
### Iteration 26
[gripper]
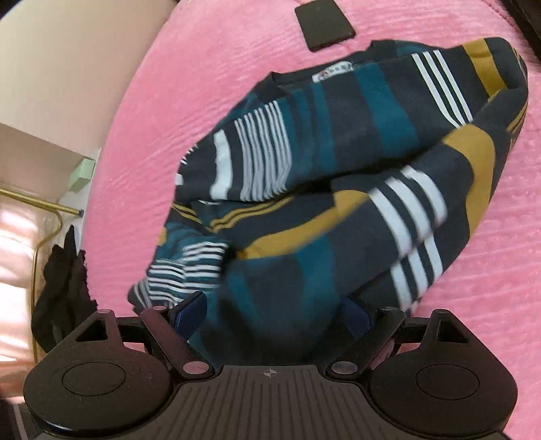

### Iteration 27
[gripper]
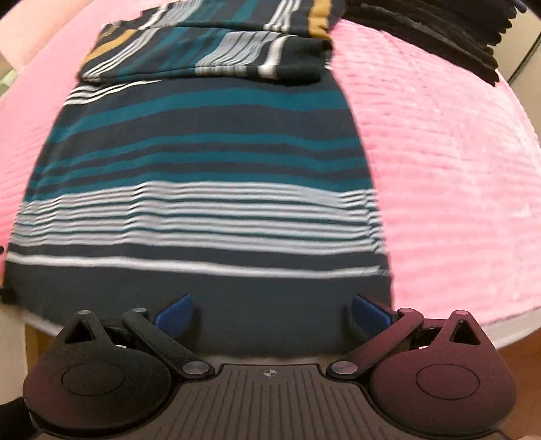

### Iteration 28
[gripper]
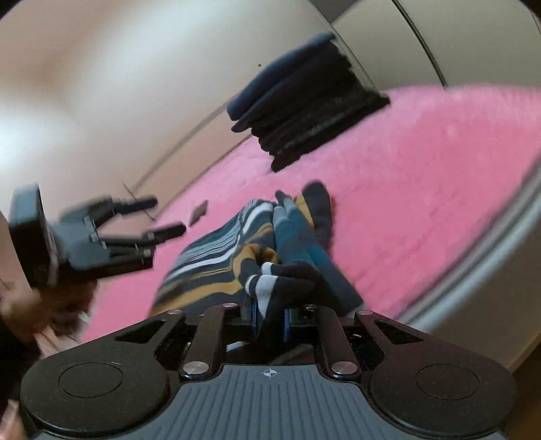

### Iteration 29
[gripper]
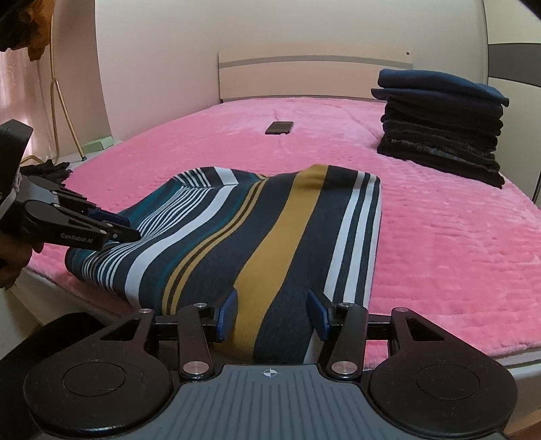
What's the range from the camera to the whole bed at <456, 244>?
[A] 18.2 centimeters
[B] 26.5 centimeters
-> B
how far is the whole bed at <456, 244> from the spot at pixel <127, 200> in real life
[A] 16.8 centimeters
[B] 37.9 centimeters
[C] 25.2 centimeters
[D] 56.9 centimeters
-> D
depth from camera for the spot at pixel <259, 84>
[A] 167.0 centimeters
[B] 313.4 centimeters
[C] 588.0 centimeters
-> A
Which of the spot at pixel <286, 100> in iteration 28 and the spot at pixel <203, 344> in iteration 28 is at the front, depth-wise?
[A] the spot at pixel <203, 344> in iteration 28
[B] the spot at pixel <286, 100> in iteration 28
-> A
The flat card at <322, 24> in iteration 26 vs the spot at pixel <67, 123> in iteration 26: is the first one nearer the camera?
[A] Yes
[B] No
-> A
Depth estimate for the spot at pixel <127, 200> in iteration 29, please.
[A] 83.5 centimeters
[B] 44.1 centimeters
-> B
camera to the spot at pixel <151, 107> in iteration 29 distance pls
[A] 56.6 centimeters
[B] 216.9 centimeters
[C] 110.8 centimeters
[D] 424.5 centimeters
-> C
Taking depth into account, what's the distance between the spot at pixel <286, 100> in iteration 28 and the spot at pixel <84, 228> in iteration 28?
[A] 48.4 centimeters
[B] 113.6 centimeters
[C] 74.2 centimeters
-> A
